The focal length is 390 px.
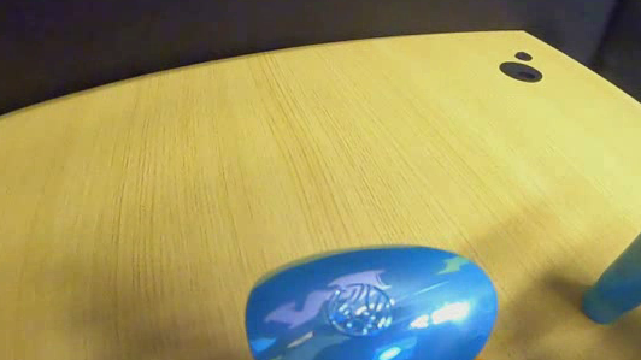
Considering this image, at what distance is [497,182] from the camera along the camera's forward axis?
26.7 cm

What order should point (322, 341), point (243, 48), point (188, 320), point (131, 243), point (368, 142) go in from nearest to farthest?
point (322, 341), point (188, 320), point (131, 243), point (368, 142), point (243, 48)

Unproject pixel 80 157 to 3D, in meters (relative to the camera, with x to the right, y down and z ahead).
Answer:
(-0.225, -0.022, 0.312)

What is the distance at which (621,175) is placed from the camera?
0.871ft

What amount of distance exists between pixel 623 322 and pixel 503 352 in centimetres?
8.6

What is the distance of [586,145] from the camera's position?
0.298 m

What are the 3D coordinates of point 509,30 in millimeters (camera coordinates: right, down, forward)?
(276, -258, 499)

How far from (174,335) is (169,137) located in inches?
7.75

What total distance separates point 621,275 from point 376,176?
179 mm

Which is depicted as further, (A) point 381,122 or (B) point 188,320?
(A) point 381,122

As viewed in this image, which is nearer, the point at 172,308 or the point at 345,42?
the point at 172,308

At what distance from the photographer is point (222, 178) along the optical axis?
0.282m

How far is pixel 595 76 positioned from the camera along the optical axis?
0.412 metres

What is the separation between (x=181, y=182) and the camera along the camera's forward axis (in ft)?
0.923

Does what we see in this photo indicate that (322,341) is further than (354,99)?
No

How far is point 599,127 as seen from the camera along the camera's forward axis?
320mm

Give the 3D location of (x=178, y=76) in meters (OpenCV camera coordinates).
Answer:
(-0.162, -0.129, 0.404)

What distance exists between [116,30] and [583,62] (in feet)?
2.538

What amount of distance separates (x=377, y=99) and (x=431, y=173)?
11.7cm

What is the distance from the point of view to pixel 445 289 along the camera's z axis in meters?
0.092

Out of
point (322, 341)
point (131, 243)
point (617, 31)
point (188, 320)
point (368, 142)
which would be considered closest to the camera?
point (322, 341)

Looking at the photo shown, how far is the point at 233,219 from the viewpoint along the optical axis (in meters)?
0.252

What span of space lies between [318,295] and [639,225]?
273 mm
